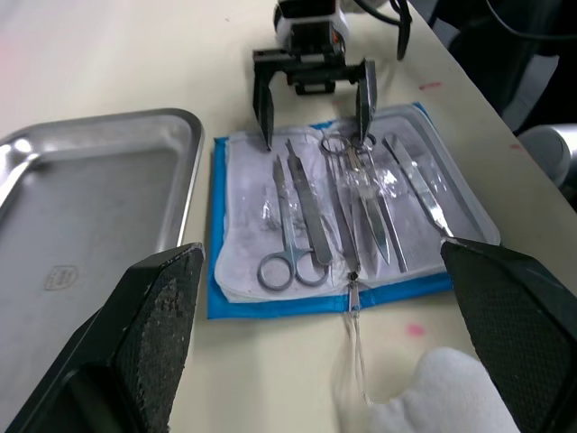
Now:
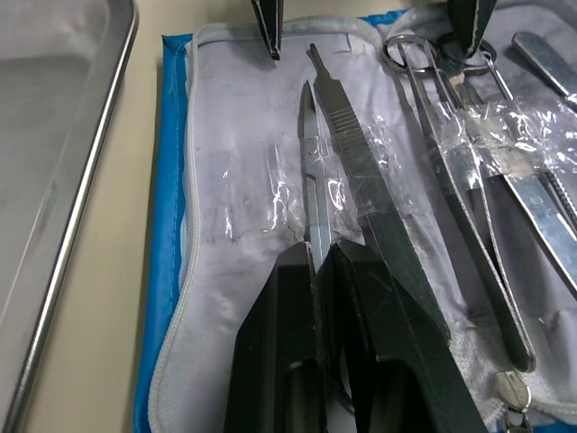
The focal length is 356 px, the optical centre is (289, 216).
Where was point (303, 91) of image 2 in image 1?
[281, 162]
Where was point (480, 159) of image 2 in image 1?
[353, 191]
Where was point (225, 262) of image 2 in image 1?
[242, 234]
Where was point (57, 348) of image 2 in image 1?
hidden
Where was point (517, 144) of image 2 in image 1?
[370, 185]
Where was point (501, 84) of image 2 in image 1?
[370, 158]
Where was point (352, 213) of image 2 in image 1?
[299, 213]
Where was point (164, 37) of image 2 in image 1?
[215, 138]
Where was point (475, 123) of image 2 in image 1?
[355, 176]
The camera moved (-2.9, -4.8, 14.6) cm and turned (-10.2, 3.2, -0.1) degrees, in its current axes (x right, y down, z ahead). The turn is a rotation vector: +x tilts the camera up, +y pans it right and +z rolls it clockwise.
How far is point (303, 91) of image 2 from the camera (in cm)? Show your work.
Same point in image 1: (281, 162)
Lens distortion: small
Without the rotation = (281, 162) rotated by (10.2, -3.2, 0.1) degrees = (260, 94)
Parallax in x = 260 - 303 = -43 px
Pixels from centre = 260 - 289 = -29 px
Depth = (focal length * move right - pixels from centre * move ahead) / parallax = (356 * (-2.9) - (-29) * 14.6) / (-43) = (-1032.4 - (-423.4)) / (-43) = -609 / (-43) = 14.2 cm
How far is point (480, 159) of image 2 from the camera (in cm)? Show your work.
Same point in image 1: (353, 191)
Lens distortion: small
Without the rotation = (353, 191) rotated by (10.2, -3.2, 0.1) degrees = (334, 126)
Parallax in x = 334 - 480 = -146 px
Pixels from centre = 334 - 289 = 45 px
Depth = (focal length * move right - pixels from centre * move ahead) / parallax = (356 * (-2.9) - 45 * 14.6) / (-146) = (-1032.4 - 657) / (-146) = -1689.4 / (-146) = 11.6 cm
